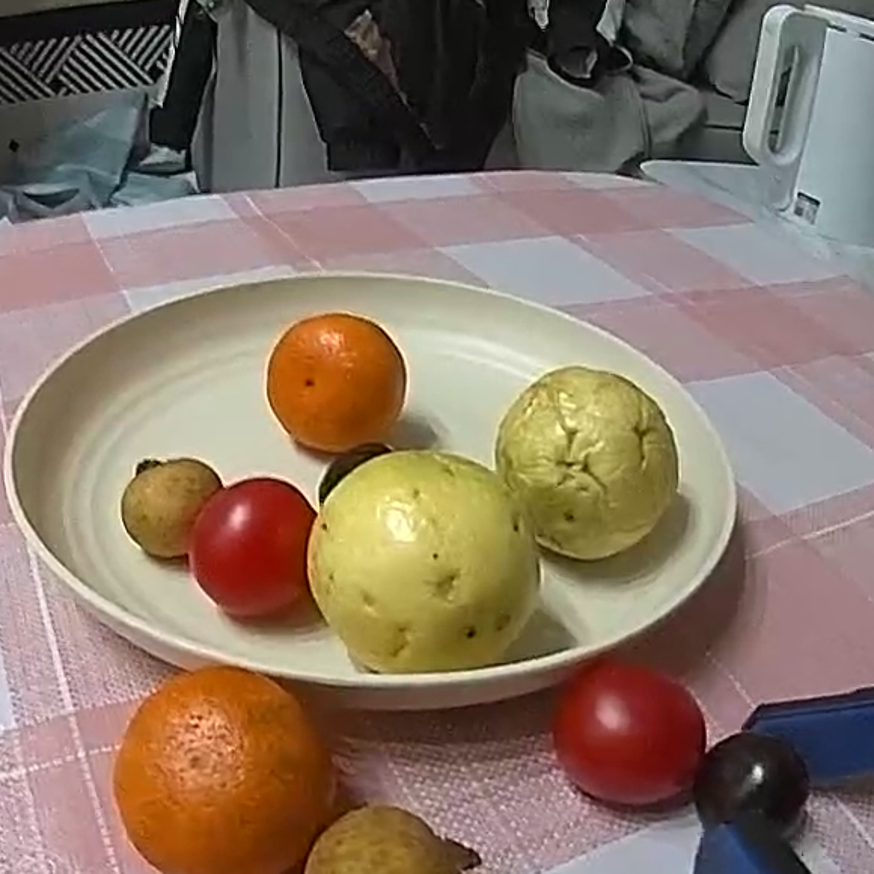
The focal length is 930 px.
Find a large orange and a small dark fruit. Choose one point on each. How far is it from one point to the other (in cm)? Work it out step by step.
Large orange: at (222, 782), depth ≈ 15.3 cm
Small dark fruit: at (749, 775), depth ≈ 16.7 cm
Gap across the image ≈ 10.2 cm
Depth gap = 16.7 − 15.3 = 1.4 cm
Total distance = √(gap across the image² + depth gap²) = √(10.2² + 1.4²) = 10.3 cm
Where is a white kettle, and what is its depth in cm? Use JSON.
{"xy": [834, 115], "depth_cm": 72.7}
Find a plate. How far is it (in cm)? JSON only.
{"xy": [172, 380], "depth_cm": 30.3}
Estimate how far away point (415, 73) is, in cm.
96.7
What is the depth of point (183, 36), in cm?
128.8
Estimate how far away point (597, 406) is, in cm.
21.7
